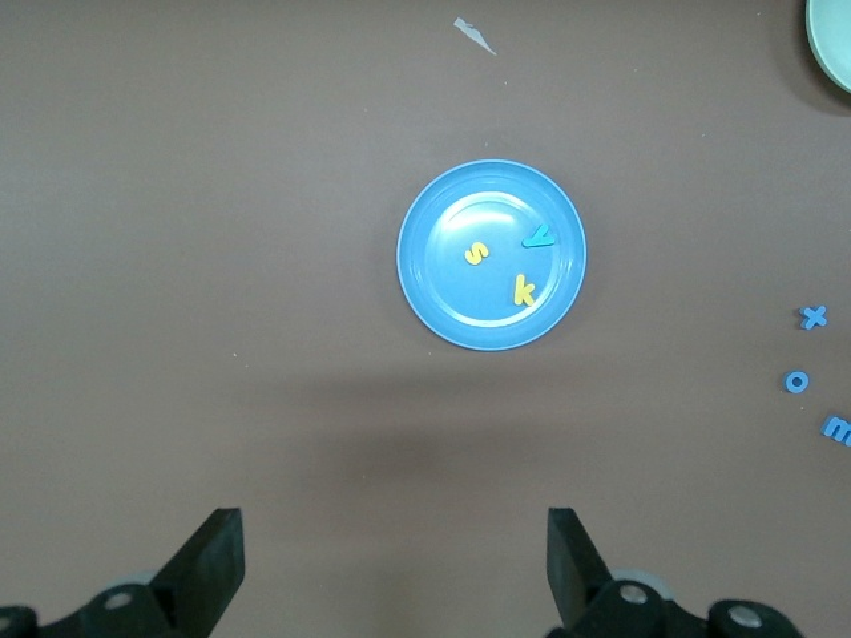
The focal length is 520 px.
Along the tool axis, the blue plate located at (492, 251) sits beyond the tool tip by 398mm.
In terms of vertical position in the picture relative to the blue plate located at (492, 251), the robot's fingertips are further down.
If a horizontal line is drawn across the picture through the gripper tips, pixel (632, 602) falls below it.
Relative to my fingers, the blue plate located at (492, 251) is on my right.
